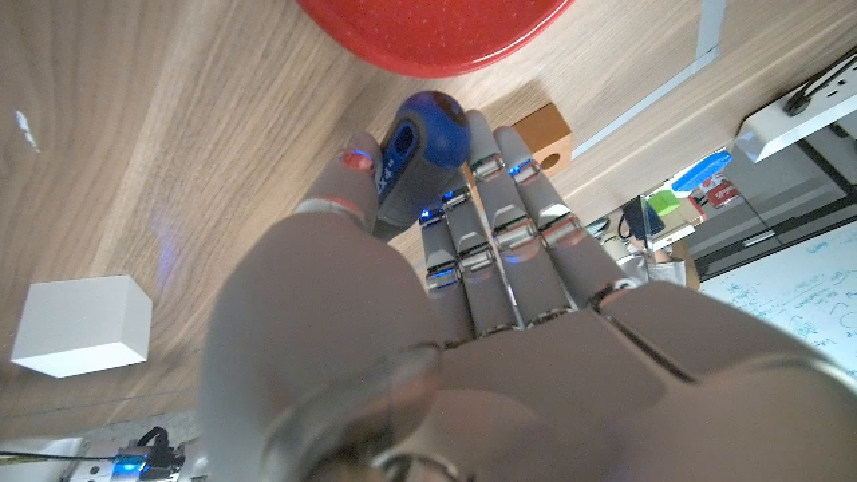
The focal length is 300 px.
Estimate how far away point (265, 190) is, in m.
0.26
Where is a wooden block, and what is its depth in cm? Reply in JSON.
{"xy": [542, 127], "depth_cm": 27.6}
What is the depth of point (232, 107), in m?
0.20
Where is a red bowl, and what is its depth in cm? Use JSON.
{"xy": [423, 38], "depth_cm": 15.7}
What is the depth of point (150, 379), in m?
0.56
